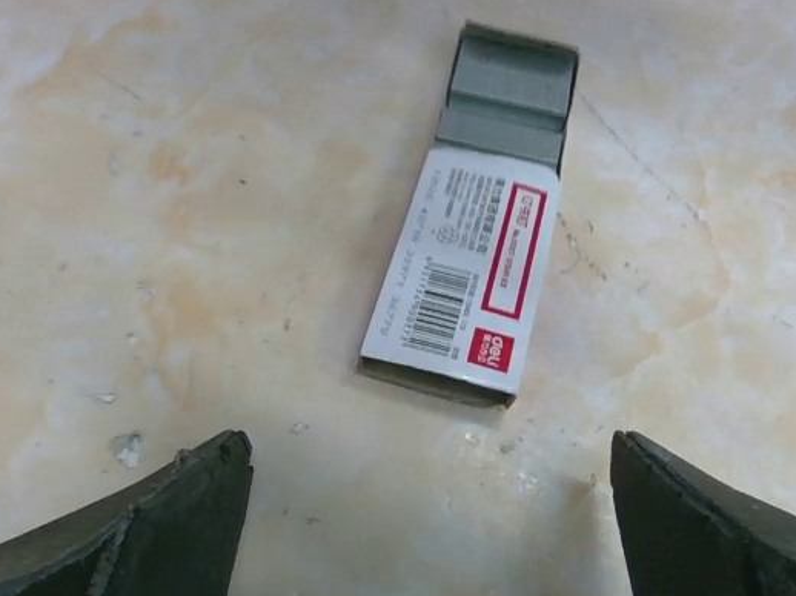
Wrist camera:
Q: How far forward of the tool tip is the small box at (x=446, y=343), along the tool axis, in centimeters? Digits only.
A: 2.4
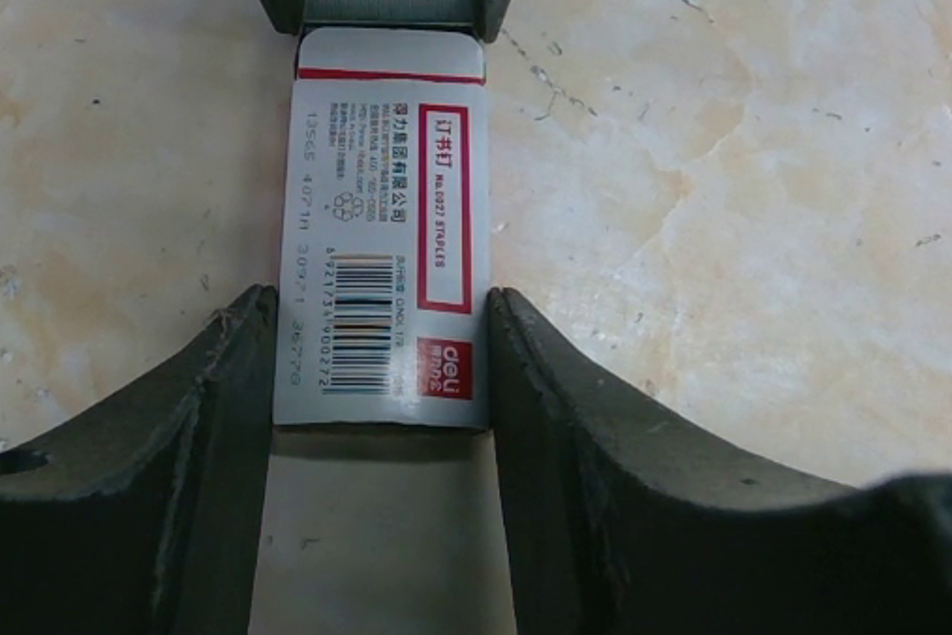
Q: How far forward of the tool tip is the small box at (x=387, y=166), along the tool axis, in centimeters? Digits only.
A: 2.2
